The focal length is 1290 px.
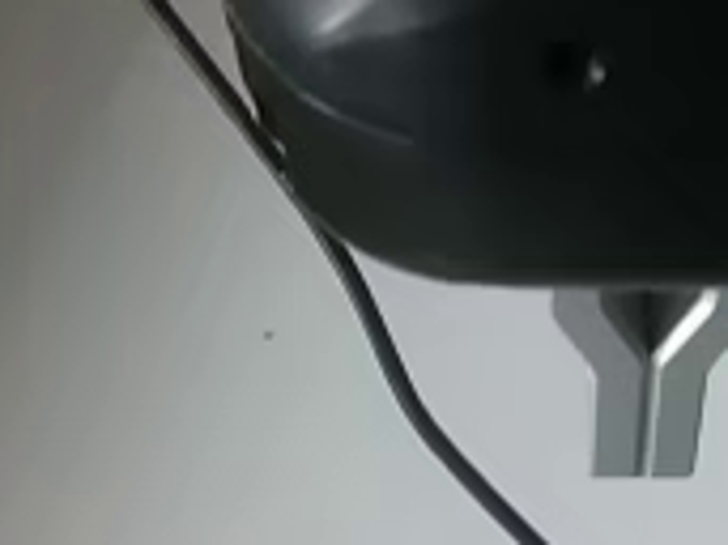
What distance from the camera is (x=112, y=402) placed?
5.132ft

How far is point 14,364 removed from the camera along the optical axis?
67.09 inches

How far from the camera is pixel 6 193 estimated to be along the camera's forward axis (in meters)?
1.931

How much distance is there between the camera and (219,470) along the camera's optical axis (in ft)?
4.624

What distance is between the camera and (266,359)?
1.464m

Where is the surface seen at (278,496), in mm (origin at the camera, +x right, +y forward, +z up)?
(-88, 1344, -231)

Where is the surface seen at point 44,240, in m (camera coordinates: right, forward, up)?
(-0.421, 1.822, 0.039)

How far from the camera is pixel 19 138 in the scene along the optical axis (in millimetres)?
1998

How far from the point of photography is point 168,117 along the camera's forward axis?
1.823 m

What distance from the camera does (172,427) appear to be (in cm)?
148.5

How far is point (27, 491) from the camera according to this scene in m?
1.553

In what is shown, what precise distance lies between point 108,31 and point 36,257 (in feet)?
1.327

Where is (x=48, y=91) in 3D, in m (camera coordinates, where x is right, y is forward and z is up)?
(-0.455, 2.020, 0.261)
